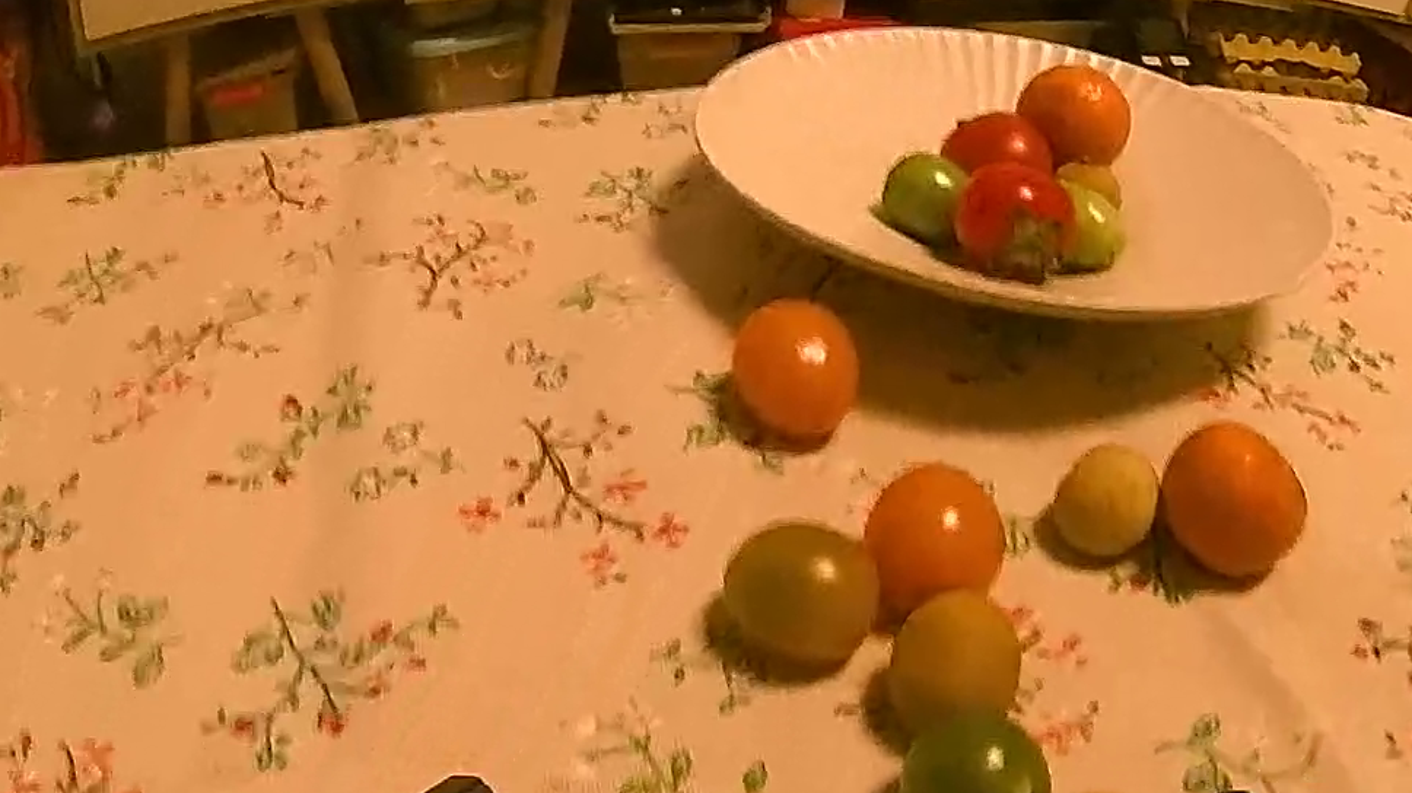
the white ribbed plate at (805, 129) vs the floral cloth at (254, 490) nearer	The floral cloth
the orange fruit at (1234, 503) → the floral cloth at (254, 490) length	23 centimeters
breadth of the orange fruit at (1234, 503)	3 centimeters
